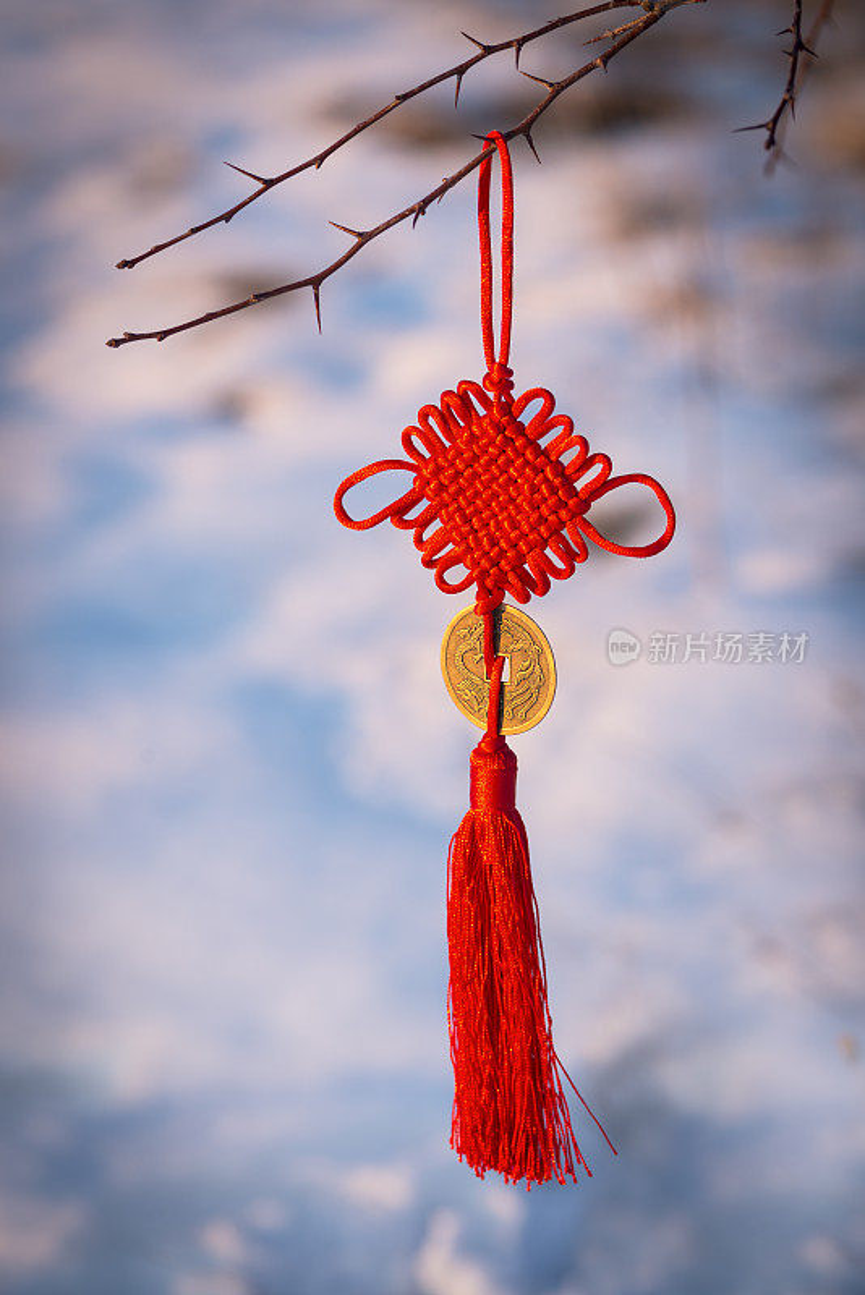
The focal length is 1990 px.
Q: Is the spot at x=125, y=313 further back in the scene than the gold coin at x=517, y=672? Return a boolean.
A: True
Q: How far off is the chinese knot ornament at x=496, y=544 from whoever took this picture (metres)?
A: Around 0.361 metres.
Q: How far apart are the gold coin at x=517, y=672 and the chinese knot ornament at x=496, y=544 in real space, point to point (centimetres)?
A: Around 2.6 centimetres.
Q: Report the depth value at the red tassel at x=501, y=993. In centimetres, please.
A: Around 38.5 centimetres.
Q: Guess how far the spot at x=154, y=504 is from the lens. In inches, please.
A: Around 19.6 inches.
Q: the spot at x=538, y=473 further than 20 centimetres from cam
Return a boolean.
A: True
